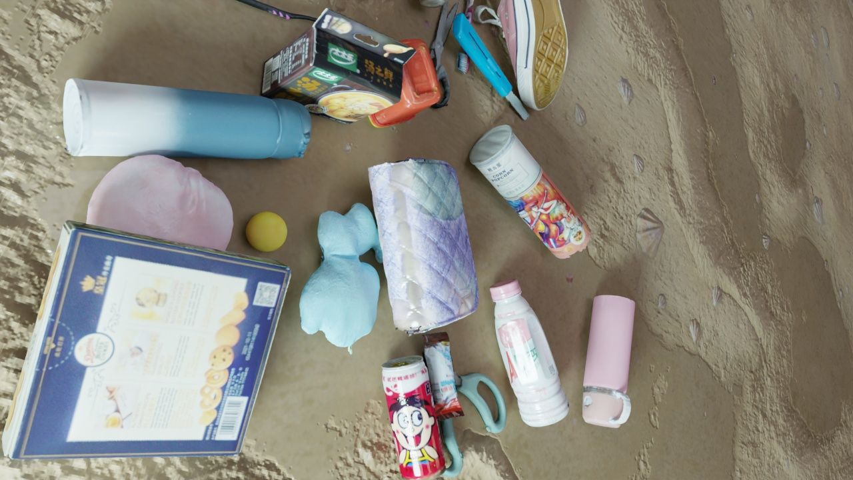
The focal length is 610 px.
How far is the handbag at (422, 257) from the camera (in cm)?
71.9
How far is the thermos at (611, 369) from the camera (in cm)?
94.8
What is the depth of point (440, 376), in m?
0.726
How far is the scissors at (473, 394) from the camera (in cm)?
78.5
